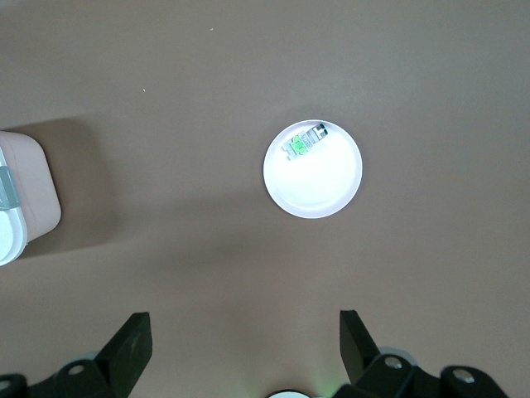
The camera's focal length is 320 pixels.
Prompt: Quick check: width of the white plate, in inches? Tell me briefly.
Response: Approximately 7 inches.

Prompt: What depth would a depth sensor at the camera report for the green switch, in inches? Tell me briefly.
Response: Close to 23 inches.

